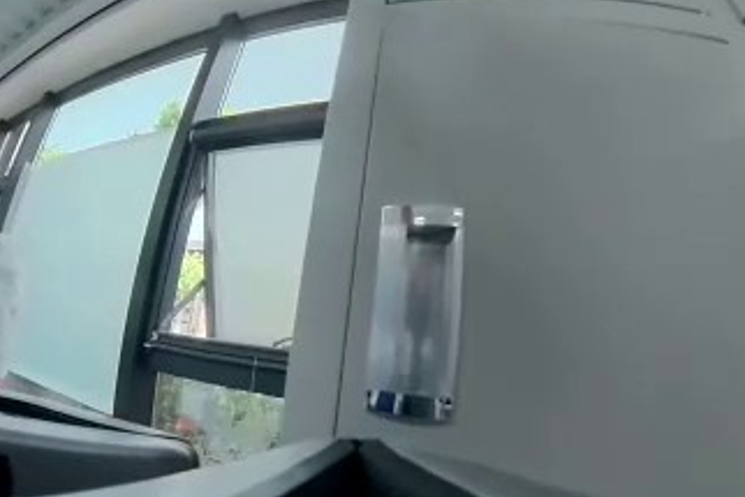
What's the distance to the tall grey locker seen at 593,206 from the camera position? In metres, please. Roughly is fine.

0.16 metres

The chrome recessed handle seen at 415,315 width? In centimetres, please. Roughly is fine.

4 centimetres

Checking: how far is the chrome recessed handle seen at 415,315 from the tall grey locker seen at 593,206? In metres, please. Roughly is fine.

0.11 metres

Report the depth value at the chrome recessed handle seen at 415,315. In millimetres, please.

168 millimetres

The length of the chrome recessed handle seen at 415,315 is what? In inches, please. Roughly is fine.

4 inches

